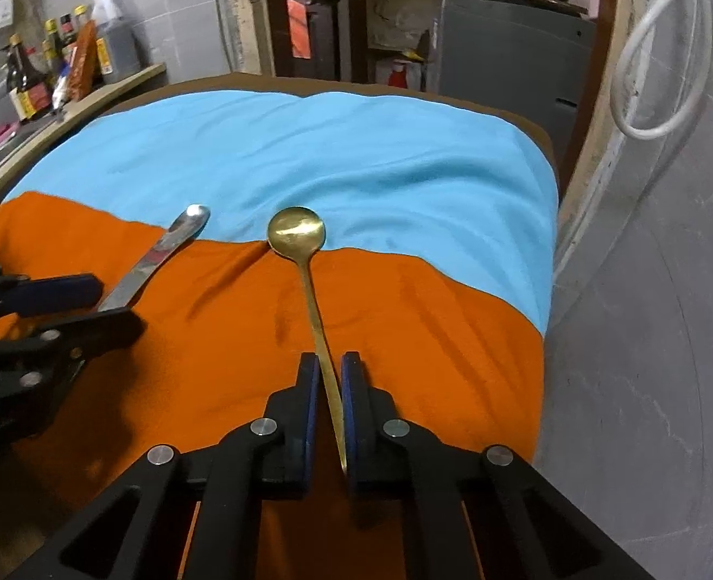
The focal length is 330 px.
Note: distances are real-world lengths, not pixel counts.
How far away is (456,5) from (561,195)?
1.766ft

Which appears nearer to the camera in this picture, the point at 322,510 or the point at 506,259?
the point at 322,510

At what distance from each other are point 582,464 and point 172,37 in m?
1.248

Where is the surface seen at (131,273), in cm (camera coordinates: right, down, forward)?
(-11.9, -0.8, 14.8)

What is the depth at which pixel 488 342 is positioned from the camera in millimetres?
134

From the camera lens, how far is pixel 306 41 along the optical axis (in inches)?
39.68

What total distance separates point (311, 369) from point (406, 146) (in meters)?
0.145

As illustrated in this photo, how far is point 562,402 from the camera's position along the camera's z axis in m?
0.683

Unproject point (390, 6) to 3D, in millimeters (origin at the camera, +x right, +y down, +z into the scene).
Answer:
(213, -1435, 1243)

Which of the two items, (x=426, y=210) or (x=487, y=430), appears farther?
(x=426, y=210)

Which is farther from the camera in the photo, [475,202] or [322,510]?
[475,202]

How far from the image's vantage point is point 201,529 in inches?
1.73

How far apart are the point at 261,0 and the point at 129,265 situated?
0.629 m

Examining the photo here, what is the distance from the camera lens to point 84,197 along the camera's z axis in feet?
0.617

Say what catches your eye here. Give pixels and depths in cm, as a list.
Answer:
- gold spoon [302, 240]: 16.0 cm

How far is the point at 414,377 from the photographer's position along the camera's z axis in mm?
121

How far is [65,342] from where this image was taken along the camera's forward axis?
9.1cm

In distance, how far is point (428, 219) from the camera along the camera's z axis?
0.167 m
